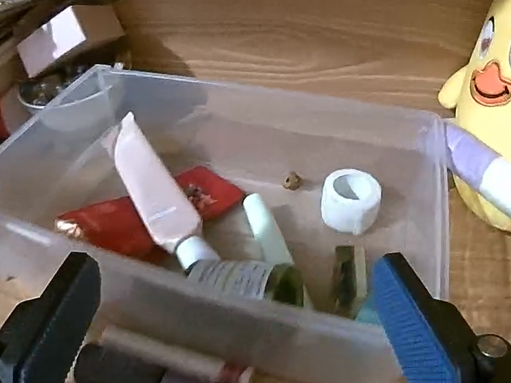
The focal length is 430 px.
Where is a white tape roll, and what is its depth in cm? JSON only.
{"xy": [350, 202], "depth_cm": 25.8}
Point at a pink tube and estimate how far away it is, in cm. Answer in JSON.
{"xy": [155, 196], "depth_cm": 27.6}
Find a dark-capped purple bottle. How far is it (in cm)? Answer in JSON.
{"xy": [166, 382], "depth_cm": 17.7}
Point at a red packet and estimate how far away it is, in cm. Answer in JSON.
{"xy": [117, 227], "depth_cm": 25.4}
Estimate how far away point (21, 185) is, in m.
0.256
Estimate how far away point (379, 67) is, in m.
0.352
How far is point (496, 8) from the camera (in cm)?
23.0
